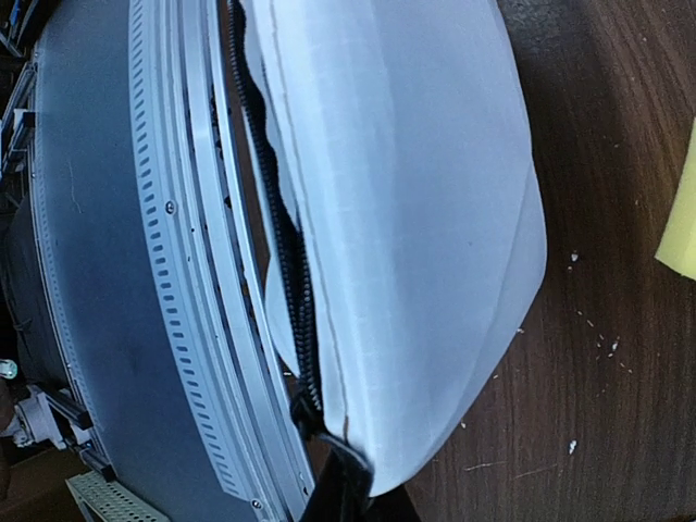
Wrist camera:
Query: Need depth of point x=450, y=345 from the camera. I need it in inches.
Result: 2.7
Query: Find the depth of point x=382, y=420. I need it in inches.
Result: 2.5
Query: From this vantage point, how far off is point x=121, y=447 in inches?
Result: 17.4
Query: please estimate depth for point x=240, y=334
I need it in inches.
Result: 10.1
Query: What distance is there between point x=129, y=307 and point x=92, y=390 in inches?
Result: 10.5
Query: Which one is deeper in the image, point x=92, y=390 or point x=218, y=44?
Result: point x=92, y=390
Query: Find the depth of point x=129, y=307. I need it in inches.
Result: 13.0
